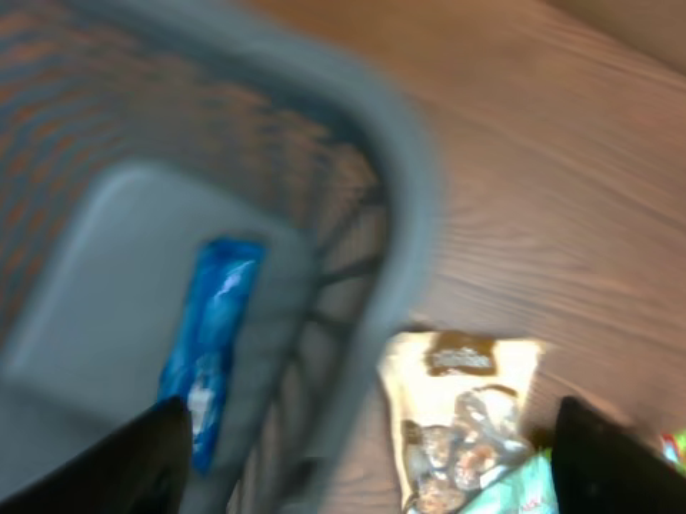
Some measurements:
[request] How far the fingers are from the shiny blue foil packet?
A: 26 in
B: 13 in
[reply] B
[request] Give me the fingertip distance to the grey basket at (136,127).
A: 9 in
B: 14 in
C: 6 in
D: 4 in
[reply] B
